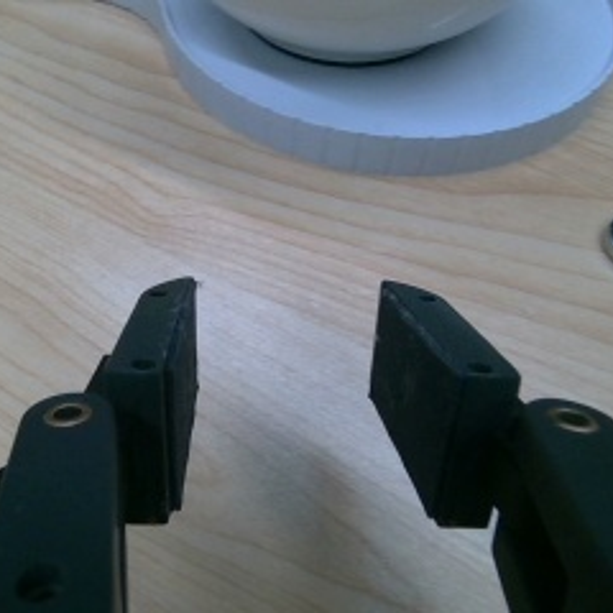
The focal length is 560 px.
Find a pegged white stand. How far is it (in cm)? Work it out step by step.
Position in the image: (463, 108)
Endpoints: (187, 86), (601, 86)
Span in the image = 601 - 187 = 414 px
True span ≈ 13.3 cm
Distance from the camera = focal length × true span / span in the image = 560 × 13.3 / 414 = 18.0 cm
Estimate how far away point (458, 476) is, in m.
0.08
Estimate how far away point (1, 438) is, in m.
0.13
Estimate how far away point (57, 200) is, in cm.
17.1
